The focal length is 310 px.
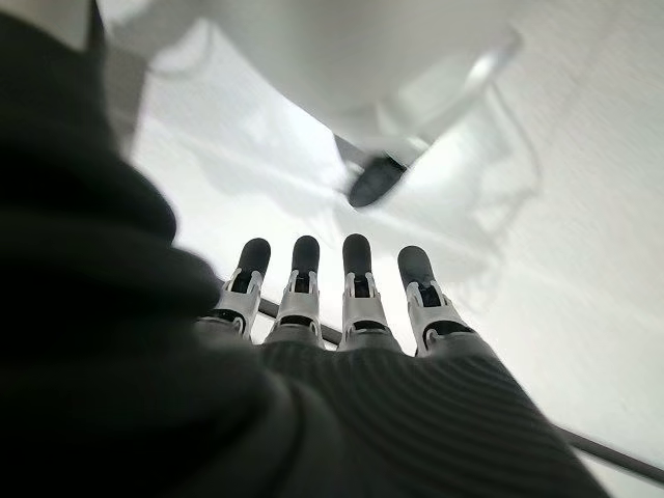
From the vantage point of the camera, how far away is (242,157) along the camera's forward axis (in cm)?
56.1

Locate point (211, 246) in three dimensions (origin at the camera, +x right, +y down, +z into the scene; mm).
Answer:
(-189, -10, 620)

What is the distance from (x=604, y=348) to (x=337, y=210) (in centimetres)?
52.2

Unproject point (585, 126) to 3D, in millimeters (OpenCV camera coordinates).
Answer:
(418, -187, 454)

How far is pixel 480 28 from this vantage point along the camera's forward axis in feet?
1.464

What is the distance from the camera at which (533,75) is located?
0.450m

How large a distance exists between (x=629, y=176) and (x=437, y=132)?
29.4cm

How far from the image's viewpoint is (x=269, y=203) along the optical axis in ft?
1.884

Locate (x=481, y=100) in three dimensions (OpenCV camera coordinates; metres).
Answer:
(0.270, -0.231, 0.472)

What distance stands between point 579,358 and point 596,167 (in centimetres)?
32.9

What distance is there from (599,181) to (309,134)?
1.501 feet

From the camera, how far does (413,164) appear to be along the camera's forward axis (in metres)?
0.513

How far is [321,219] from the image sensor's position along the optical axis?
0.564 m

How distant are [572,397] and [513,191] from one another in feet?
1.321

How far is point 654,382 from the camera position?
1.717 feet

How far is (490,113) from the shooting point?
47.5 centimetres

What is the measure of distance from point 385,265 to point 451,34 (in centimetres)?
36.4

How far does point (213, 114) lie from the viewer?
1.806ft
